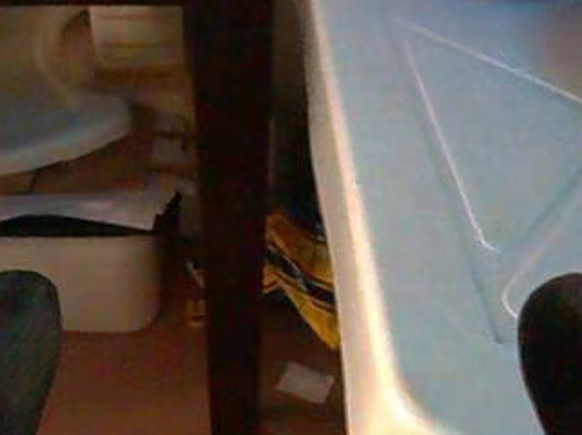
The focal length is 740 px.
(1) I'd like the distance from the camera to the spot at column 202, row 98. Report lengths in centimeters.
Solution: The depth is 57.3 cm.
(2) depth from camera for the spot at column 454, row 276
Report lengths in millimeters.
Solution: Roughly 198 mm from the viewpoint.
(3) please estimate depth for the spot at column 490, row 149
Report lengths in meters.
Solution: The camera is 0.247 m from the spot at column 490, row 149.
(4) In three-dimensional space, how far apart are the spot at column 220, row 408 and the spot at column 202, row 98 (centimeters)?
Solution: Just about 42.4 cm.
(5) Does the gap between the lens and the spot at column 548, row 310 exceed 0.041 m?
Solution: yes
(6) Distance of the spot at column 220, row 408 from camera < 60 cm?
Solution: no
